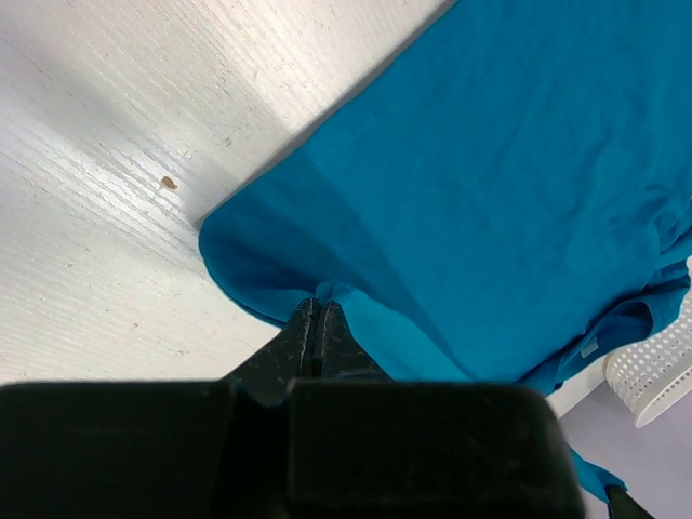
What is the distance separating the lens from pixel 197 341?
237mm

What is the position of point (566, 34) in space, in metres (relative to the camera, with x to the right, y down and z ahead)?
(0.126, -0.126, 0.231)

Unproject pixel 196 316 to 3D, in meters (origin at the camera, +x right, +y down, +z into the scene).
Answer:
(-0.076, 0.028, 0.227)

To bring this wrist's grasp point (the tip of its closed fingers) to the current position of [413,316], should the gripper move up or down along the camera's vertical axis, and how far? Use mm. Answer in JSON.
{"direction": "down", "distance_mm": 24}

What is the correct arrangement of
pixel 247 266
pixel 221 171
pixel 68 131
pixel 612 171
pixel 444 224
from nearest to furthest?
pixel 68 131 → pixel 221 171 → pixel 247 266 → pixel 444 224 → pixel 612 171

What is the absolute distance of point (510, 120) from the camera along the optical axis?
252 millimetres

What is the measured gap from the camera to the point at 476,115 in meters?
0.24

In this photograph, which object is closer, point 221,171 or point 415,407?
point 415,407

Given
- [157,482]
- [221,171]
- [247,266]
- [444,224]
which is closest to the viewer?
[157,482]

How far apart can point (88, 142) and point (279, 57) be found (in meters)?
0.08

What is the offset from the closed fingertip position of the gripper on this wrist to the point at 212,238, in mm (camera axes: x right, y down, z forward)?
(-53, -29, 50)

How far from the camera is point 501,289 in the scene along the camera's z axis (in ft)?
1.22

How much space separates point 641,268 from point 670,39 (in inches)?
10.75

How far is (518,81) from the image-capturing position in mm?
236

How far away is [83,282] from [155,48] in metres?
0.10

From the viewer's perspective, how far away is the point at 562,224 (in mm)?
353

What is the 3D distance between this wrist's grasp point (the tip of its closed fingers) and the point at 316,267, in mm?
102

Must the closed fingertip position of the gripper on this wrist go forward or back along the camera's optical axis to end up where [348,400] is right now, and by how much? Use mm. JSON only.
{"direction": "back", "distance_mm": 116}

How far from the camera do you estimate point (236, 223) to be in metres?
0.20

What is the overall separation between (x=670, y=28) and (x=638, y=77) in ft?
0.10

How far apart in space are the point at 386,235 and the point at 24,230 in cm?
18.1

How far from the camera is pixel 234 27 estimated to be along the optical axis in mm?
153

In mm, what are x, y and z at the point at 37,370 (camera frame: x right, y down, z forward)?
(-143, 51, 200)

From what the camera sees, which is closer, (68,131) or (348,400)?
(348,400)

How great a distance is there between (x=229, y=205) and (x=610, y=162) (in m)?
0.30

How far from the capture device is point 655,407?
75.6 centimetres

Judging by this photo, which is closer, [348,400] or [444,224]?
[348,400]
